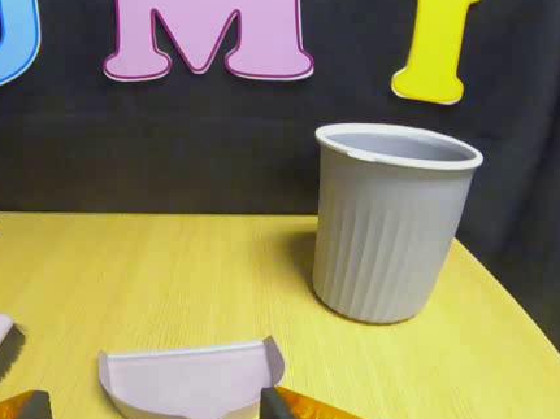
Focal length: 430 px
<question>What distance is the spot at pixel (389, 266) from the camera at?</question>
<answer>Approx. 51.6 cm</answer>
<question>How far does the spot at pixel (5, 275) lie from the point of view of this shot?</question>
<answer>Approx. 56.5 cm</answer>
<question>The wooden desktop @ (148, 276) farther than the ribbed grey bin @ (393, 221) by?</question>
<answer>Approx. 13.9 cm</answer>
<question>Which lies at a shorter distance from the camera: the spot at pixel (234, 171) or the pale dustpan @ (187, 382)?</question>
<answer>The pale dustpan @ (187, 382)</answer>
<question>Depth reading at the spot at pixel (458, 12)?</question>
<answer>Approx. 65.0 cm</answer>
<question>If you stretched a string from the spot at pixel (389, 266) straight to the ribbed grey bin @ (393, 221), how long would it be?</question>
<answer>Approx. 7.2 cm</answer>
<question>What depth would a depth sensor at the camera report for the spot at pixel (331, 182)?</question>
<answer>Approx. 51.8 cm</answer>
<question>Could you estimate how far the spot at pixel (339, 253) is from the camera?</question>
<answer>Approx. 54.0 cm</answer>
